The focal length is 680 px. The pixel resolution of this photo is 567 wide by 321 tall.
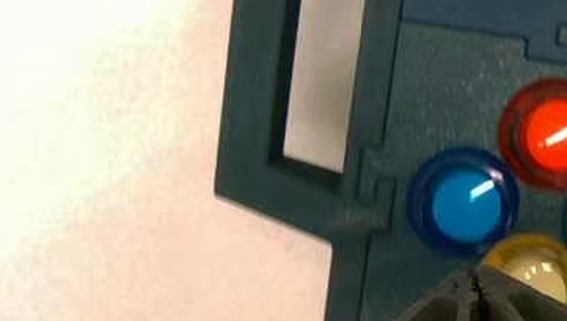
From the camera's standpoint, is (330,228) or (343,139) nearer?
(330,228)

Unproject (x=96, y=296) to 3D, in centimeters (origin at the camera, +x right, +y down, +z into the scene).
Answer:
(-7.8, 5.9, 31.5)

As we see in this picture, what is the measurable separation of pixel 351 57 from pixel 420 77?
0.299 feet

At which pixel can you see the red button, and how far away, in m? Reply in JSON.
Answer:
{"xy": [553, 131], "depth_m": 0.182}

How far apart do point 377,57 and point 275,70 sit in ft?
0.10

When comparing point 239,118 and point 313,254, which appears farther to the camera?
point 313,254

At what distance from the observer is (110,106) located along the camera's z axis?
303mm

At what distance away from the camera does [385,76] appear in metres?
0.20

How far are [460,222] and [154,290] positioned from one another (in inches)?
6.45

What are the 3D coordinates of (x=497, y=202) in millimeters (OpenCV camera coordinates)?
(61, 12, 187)

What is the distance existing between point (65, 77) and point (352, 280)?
0.16 meters

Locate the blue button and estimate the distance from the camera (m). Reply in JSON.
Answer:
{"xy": [462, 203], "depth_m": 0.189}

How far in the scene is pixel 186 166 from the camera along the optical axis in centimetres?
30.1

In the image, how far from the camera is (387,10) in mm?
194

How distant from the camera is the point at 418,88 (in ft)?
0.64

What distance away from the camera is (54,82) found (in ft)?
1.00

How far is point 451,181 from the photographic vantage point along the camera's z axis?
0.19 m

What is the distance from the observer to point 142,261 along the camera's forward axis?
0.31 m

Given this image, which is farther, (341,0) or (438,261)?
(341,0)
